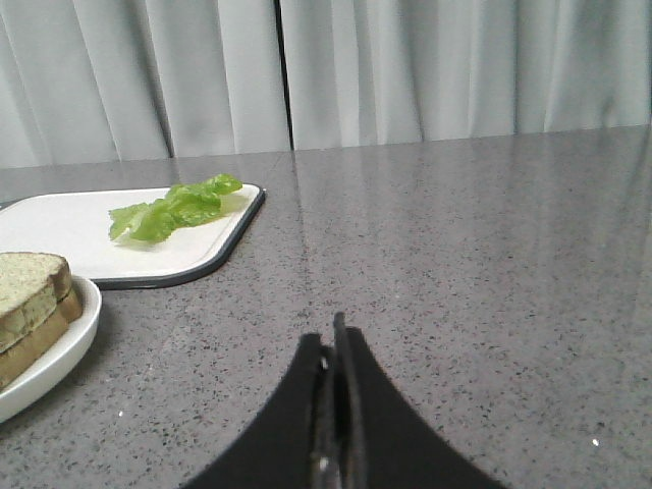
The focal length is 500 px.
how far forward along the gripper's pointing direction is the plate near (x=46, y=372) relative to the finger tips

~0.124 m

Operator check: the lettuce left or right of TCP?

left

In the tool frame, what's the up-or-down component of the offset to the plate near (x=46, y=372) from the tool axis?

down: 0.091 m

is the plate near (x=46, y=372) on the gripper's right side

no

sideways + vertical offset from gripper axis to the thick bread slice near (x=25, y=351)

left: 0.178 m, down: 0.099 m

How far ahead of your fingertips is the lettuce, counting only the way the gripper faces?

~0.377 m

